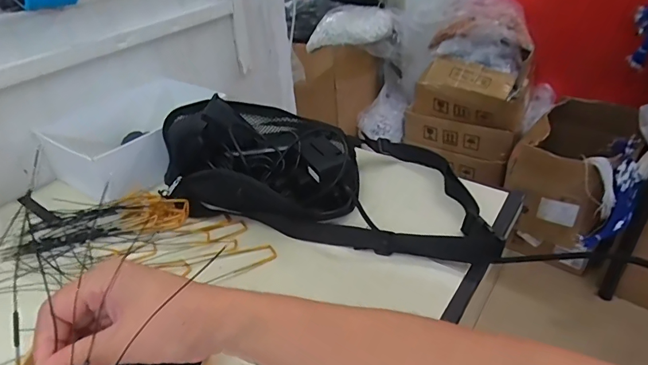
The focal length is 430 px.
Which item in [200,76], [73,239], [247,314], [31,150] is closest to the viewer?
[247,314]

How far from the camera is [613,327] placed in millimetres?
1287

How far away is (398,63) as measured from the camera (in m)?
1.730

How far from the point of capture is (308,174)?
0.514 meters

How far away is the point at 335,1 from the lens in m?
1.628

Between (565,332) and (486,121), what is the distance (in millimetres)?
703

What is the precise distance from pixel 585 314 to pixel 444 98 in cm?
79.4

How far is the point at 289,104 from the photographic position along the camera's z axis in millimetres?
1025

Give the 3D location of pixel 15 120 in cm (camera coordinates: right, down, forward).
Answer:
(-42.7, -8.6, 59.8)

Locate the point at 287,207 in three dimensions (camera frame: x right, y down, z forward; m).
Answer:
(-0.042, 0.029, 0.504)

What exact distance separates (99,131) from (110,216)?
0.208 meters

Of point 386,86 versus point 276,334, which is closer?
point 276,334

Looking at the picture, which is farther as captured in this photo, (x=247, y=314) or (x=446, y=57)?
(x=446, y=57)

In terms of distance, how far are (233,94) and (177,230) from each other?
16.99 inches

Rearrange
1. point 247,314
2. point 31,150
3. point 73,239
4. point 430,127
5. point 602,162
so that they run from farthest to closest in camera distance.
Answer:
point 430,127 → point 602,162 → point 31,150 → point 73,239 → point 247,314

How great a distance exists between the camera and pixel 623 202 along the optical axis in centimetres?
117.3

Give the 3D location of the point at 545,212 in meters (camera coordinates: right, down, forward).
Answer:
(0.668, 0.089, 1.303)

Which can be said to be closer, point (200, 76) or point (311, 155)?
point (311, 155)

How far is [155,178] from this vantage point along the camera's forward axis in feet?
1.949

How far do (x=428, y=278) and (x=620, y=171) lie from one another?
103.4 centimetres

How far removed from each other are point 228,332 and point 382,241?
0.752ft

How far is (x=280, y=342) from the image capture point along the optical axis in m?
0.296

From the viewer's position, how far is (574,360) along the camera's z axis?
296 mm
